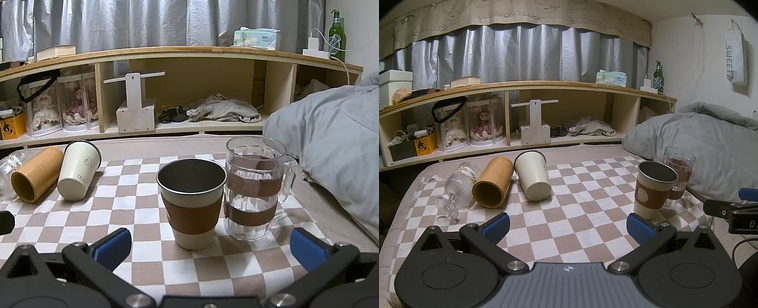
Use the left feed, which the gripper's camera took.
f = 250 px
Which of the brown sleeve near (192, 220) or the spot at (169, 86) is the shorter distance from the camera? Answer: That would be the brown sleeve near (192, 220).
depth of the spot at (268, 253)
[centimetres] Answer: About 30.1 centimetres.
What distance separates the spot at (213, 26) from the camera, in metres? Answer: The camera is 1.030 metres from the spot at (213, 26).
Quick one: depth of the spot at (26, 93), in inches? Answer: That's 31.5 inches.
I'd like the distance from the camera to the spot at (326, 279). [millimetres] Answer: Maybe 58 millimetres.
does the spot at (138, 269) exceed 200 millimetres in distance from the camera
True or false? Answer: True.
